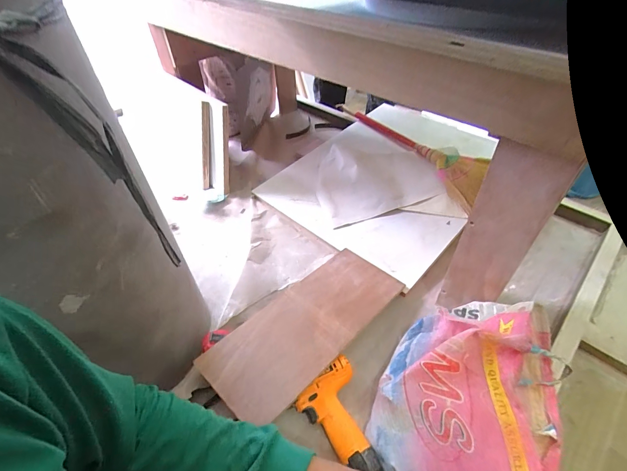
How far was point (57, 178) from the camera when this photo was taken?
1.055 ft

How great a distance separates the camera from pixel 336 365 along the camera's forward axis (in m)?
0.603

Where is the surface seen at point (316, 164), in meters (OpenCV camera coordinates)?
(0.009, -0.237, 1.066)

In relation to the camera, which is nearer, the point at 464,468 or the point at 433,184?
the point at 464,468

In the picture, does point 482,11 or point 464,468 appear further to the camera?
point 464,468

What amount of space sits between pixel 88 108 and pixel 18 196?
106 millimetres

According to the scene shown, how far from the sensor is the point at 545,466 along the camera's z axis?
47.0 cm

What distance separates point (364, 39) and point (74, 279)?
47.3 centimetres

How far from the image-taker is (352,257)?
0.828m

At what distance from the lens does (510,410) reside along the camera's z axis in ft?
1.665

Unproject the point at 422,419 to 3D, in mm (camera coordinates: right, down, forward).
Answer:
(177, 299, 516)

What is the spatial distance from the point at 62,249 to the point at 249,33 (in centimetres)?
53.7

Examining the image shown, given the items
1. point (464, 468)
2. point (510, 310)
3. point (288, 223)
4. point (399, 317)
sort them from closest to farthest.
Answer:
1. point (464, 468)
2. point (510, 310)
3. point (399, 317)
4. point (288, 223)

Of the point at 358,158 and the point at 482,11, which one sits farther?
the point at 358,158

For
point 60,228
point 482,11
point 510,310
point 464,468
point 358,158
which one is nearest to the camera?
point 482,11

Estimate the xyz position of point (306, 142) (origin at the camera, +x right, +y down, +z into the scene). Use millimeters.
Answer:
(-32, -391, 1340)

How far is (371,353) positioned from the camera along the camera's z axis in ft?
2.197

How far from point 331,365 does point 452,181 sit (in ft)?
2.323

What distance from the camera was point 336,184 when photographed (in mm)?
1007

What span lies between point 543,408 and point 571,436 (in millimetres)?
556

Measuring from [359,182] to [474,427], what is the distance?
696 mm

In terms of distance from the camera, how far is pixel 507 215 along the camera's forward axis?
1.655 ft

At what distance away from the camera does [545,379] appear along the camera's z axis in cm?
54.1
